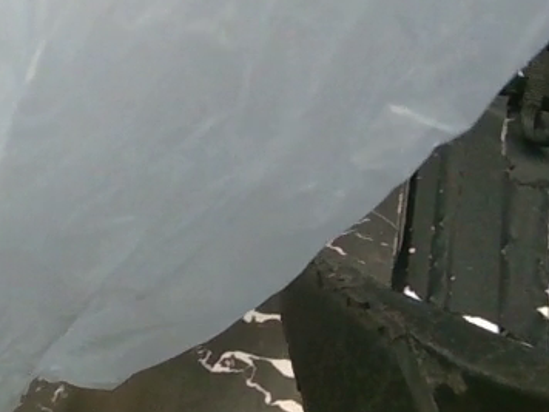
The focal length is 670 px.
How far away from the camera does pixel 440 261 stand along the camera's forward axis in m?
0.33

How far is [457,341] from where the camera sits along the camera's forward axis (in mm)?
96

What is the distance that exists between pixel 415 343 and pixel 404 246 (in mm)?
236

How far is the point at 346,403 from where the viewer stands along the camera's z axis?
0.376ft

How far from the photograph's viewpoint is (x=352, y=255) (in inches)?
12.50

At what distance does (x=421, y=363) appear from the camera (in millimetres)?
90

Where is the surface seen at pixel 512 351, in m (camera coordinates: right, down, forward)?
(0.029, 0.018, 0.096)

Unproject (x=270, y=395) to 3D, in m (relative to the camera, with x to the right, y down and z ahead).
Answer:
(-0.003, 0.076, 0.278)

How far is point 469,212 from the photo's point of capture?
0.34 m

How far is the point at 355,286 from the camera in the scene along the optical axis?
4.59 inches

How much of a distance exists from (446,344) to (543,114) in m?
0.31

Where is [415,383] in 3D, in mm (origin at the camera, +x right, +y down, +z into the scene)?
(17, 22, 91)

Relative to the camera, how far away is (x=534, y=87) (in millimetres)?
370

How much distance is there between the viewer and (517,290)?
32.5 centimetres
